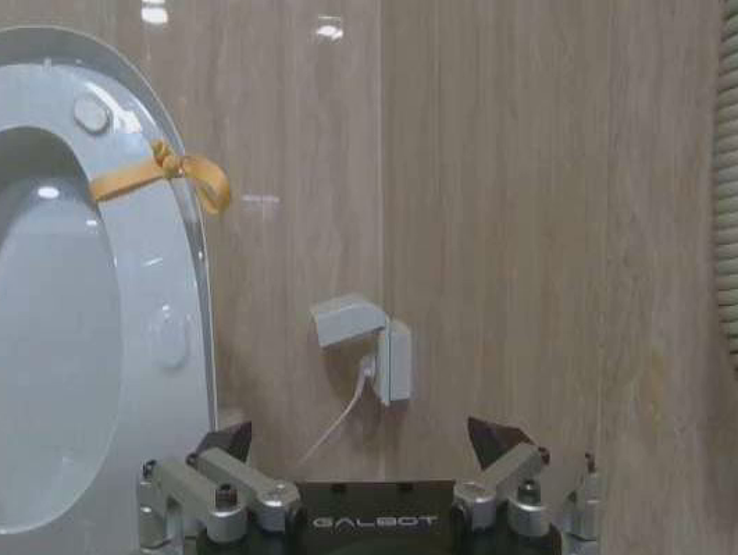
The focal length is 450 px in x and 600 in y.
Input: Report the depth value at the seat at (174,316). No need to be exact.
Output: 17 inches
Input: Which has more distance from the camera: pixel (125,281) or pixel (314,2)?
Output: Pixel (314,2)
Input: Pixel (134,29) vs pixel (6,533): is the first one farther from the camera?
Output: Yes
Input: What depth does the camera see pixel (2,402) at? No need to be exact.
Output: 18 inches
Input: Where along the depth axis is pixel (560,219), counting from the camera? No need to be exact.
Output: 18 inches
Input: Estimate depth: pixel (168,302). No need to be exact.
Output: 17 inches
